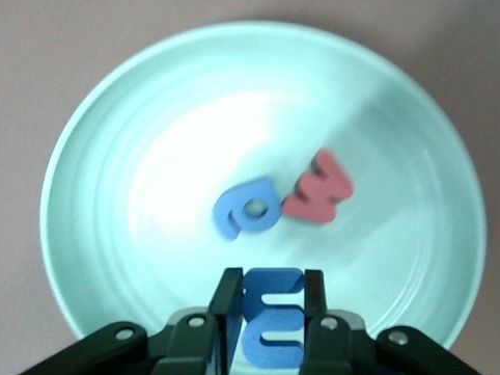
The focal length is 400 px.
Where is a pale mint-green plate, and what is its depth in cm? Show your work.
Location: (226, 105)
Edge pixels: (46, 175), (479, 187)
Size in pixels = √((479 - 46)² + (187 - 175)²) = 433 px
Real size ≈ 18.6 cm
Depth = focal length × real size / size in pixels = 400 × 18.6 / 433 = 17.2 cm
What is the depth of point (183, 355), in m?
0.105
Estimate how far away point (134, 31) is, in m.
0.186
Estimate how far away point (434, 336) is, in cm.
19.3
